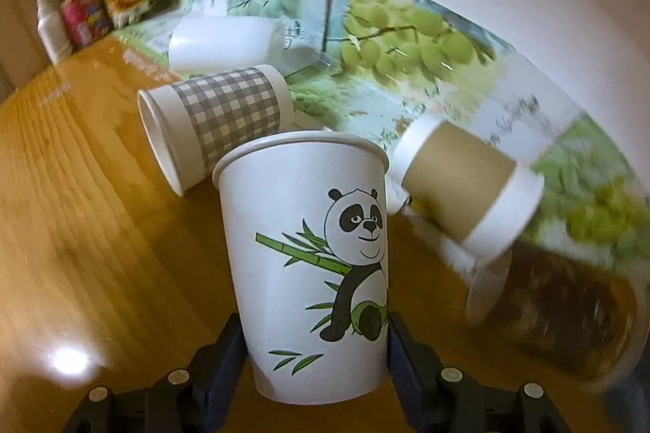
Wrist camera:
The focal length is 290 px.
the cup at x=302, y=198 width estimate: 2.1 inches
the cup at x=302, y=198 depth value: 3.4 inches
